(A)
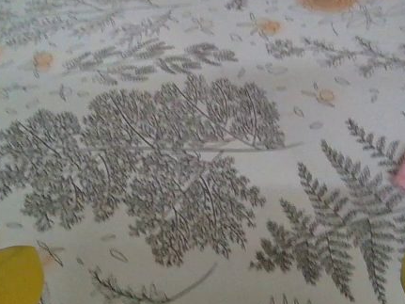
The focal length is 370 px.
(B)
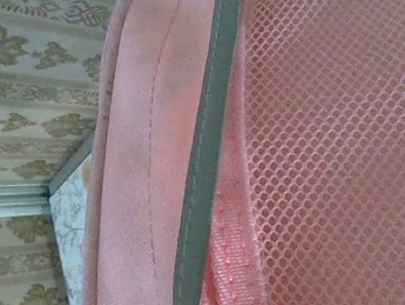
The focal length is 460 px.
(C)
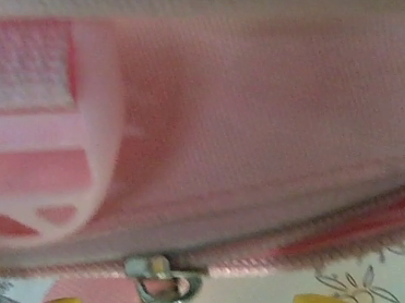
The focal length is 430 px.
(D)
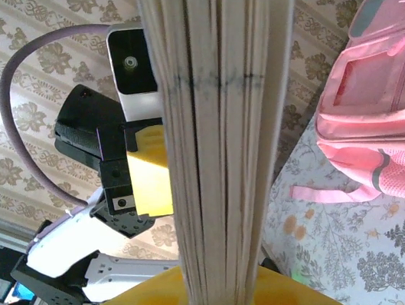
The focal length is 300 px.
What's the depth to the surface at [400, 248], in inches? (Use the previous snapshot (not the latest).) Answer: roughly 4.2 in
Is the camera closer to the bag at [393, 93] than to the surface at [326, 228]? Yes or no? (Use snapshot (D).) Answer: yes
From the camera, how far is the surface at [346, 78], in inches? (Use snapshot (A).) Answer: roughly 7.9 in
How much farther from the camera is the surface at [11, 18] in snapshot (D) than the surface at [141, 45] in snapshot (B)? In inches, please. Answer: 18.9 in
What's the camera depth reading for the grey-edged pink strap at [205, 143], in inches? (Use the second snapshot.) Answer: roughly 3.8 in
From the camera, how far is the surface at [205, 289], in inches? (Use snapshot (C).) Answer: roughly 4.1 in
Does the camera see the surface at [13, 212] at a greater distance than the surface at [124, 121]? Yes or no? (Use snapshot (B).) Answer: yes
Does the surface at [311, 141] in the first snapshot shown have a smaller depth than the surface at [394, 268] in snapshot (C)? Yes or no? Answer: no
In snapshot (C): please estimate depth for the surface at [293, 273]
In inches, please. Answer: roughly 4.1 in
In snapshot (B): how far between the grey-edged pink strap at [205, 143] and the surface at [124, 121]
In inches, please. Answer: roughly 2.0 in
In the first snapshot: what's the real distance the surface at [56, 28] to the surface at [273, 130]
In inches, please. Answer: roughly 6.7 in
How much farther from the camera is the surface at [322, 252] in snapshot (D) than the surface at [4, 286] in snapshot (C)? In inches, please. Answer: 14.3 in
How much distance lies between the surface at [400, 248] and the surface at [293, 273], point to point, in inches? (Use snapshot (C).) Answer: roughly 1.1 in
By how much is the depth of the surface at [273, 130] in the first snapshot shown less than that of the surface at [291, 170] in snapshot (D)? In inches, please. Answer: 19.0 in
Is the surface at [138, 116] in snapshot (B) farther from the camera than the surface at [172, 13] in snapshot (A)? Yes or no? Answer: no
